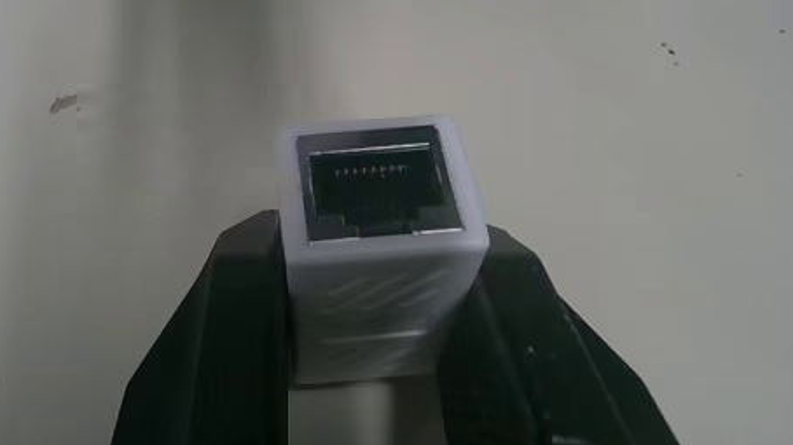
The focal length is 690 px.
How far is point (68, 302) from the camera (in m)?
0.101
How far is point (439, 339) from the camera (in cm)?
8.4
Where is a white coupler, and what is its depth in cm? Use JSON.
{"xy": [379, 210], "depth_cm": 7.4}
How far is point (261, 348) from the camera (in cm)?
6.7
